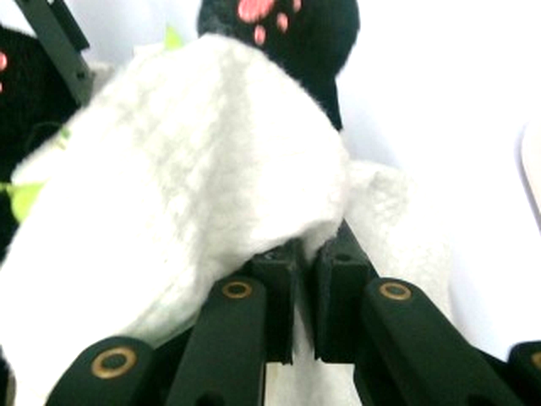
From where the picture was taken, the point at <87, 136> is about 6.5 cm away.
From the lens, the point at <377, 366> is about 6.6 cm away.
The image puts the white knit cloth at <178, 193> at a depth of 7.1 cm.
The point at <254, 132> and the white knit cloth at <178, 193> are 2.4 cm apart.
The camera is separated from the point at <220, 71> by 7.7 cm.
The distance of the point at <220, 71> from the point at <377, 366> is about 6.5 cm.
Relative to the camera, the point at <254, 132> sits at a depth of 8.3 cm.
